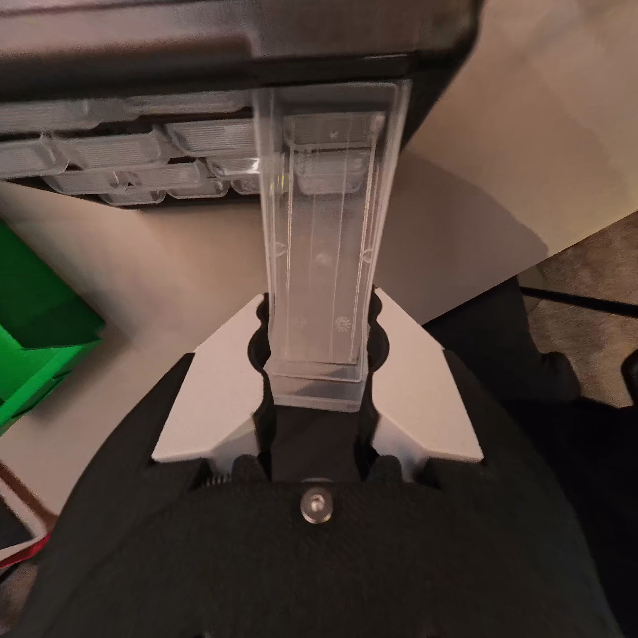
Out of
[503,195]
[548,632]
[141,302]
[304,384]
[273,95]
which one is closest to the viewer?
[548,632]

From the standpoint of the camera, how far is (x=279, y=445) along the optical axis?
35.7 cm

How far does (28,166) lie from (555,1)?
44.0cm

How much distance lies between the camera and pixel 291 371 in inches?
5.33

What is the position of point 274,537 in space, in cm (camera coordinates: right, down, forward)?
(-0.7, 3.7, 4.5)

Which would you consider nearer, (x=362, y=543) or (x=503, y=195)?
(x=362, y=543)

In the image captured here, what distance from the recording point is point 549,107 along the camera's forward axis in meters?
0.262

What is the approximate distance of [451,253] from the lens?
11.67 inches

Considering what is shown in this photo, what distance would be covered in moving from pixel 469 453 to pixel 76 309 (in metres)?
0.391

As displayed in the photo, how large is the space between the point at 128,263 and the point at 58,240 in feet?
0.261

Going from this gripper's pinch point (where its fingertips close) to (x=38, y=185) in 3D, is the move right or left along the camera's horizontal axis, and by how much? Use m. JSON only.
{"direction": "left", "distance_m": 0.200}

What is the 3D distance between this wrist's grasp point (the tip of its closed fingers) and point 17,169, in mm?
187

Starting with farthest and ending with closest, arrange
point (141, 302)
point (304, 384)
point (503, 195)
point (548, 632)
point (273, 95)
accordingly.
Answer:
point (141, 302), point (503, 195), point (304, 384), point (273, 95), point (548, 632)

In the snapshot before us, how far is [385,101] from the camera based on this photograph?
9.7 centimetres

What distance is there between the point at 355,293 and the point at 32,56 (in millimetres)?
134

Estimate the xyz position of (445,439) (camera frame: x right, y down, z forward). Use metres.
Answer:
(0.030, 0.029, 0.064)

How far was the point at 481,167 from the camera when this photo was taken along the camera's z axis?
27.6 centimetres

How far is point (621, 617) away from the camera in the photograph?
16.1 centimetres

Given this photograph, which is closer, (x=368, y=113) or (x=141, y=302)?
(x=368, y=113)

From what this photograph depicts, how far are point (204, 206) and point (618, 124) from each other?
1.399ft

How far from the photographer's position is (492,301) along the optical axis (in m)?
0.324

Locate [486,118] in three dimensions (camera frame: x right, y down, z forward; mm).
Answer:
(166, -199, 266)

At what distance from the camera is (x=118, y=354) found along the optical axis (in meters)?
0.332

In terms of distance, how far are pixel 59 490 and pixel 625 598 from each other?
59.9cm

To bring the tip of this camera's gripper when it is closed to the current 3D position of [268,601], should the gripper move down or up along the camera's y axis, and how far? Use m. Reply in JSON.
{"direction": "down", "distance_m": 0.056}

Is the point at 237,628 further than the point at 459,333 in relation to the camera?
No

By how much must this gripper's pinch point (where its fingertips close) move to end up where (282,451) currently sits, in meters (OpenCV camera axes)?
(-0.049, 0.193, 0.207)
